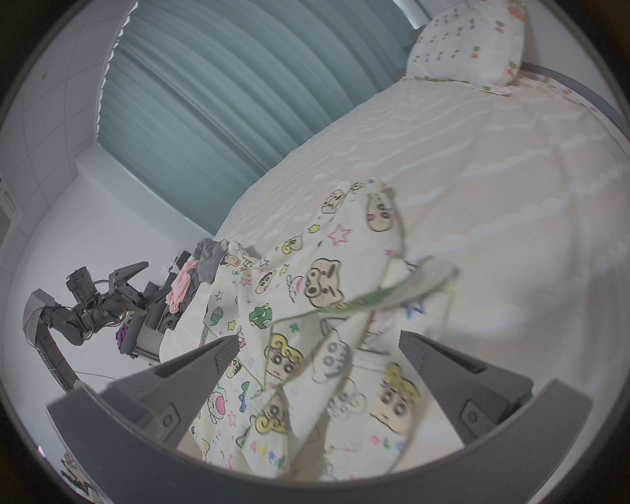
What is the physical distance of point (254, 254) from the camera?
0.412 m

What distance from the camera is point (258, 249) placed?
0.414 meters

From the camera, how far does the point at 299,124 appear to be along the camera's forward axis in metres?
1.156

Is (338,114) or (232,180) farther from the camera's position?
(232,180)

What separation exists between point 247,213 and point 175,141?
155.8 cm

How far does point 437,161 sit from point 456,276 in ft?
0.595

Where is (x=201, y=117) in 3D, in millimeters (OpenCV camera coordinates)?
(-1016, -1205, 1091)

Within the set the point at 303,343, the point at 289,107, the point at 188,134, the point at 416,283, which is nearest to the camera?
the point at 416,283

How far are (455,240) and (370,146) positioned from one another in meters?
0.315

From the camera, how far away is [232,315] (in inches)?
11.98

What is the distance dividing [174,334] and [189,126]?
1759 millimetres

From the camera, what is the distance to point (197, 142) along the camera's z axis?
1.298 m

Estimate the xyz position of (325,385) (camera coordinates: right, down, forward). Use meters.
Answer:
(0.009, 0.117, 0.125)

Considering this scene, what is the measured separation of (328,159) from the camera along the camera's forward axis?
18.70 inches

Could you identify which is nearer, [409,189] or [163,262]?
[409,189]

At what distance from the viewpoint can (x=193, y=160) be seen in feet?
4.803

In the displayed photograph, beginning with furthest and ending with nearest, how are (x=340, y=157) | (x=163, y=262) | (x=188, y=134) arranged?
(x=163, y=262)
(x=188, y=134)
(x=340, y=157)

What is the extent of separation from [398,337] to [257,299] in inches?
8.89

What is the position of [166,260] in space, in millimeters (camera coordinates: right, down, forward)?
(-2239, 127, 2063)

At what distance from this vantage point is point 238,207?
1.156 metres

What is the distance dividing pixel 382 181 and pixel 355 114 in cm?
69.4

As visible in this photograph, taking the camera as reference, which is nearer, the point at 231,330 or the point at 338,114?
the point at 231,330

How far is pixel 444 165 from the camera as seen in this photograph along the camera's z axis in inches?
6.96
